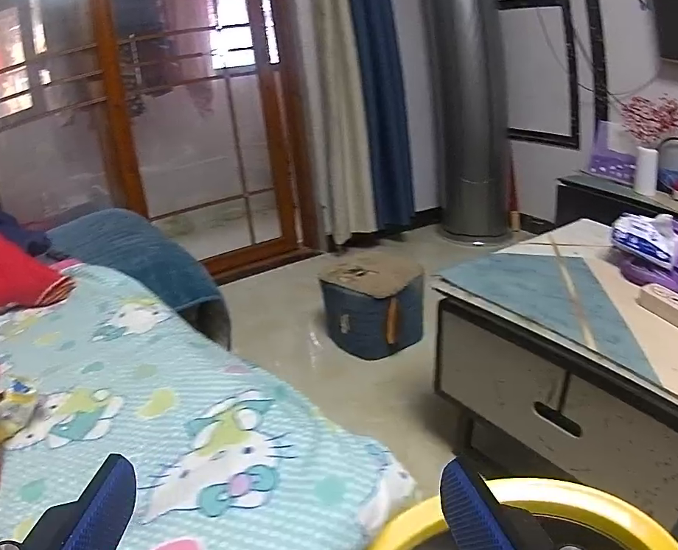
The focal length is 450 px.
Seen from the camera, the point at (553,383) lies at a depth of 0.7m.
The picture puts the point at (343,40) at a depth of 1.9m.
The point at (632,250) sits 0.8m from the camera.
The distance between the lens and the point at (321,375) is 1.3m.
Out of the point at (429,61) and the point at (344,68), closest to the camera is the point at (344,68).
